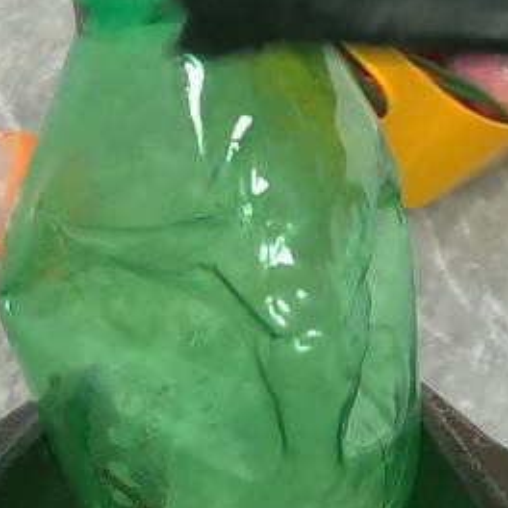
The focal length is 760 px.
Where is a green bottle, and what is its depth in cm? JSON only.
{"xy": [204, 281], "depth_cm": 8.2}
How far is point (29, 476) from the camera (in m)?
0.106
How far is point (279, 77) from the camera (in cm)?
8.2
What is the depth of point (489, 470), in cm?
9.7
